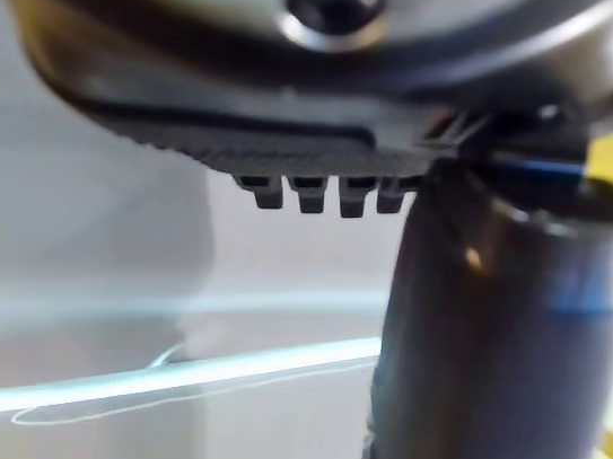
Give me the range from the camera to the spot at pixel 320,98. roughly 2.2 inches
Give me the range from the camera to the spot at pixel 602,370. roughly 1.8 inches
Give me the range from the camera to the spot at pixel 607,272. roughly 1.8 inches
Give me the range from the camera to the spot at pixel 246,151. roughly 2.8 inches
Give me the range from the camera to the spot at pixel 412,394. roughly 2.4 inches
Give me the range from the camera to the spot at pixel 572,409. roughly 2.1 inches
